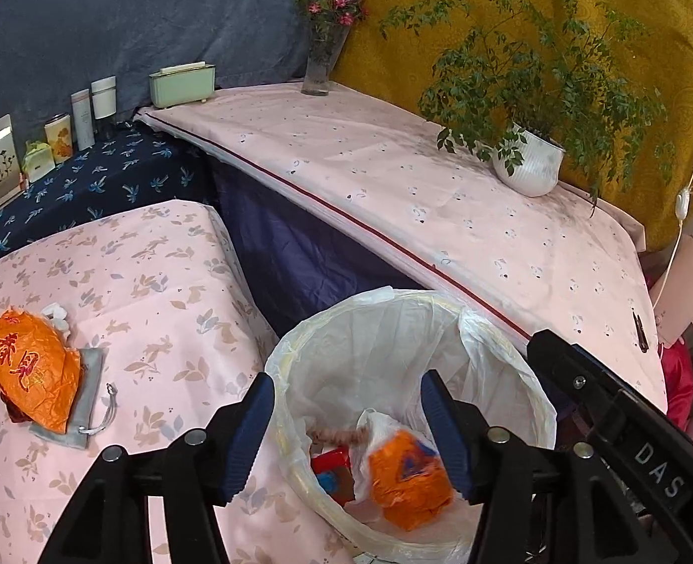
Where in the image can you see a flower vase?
[317, 72]

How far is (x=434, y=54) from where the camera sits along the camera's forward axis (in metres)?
0.733

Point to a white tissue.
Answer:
[56, 315]

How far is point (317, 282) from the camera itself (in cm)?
75.2

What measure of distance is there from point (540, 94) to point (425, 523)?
0.782 m

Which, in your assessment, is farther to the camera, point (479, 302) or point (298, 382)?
point (479, 302)

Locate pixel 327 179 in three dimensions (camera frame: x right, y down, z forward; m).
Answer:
(-0.027, -0.142, 0.409)

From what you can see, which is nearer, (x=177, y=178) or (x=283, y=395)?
(x=283, y=395)

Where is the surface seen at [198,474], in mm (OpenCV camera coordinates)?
(-37, 48, 59)

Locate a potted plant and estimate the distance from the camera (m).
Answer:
(529, 166), 0.521 m

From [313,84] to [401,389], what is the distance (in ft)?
3.298

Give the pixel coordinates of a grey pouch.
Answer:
(88, 385)

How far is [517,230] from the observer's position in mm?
444

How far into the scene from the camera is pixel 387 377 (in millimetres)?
396

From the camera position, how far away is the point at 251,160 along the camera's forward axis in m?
0.457

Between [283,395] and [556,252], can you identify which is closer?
[283,395]

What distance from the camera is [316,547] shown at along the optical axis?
0.146 metres

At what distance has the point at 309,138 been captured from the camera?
56.4cm

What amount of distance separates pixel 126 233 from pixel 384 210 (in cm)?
34.7

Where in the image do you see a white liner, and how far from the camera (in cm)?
(379, 320), 32.7 cm

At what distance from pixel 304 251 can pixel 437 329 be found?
0.464 m

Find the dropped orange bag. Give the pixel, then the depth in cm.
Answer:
(409, 485), 26.6 cm

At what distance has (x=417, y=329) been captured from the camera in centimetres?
33.7
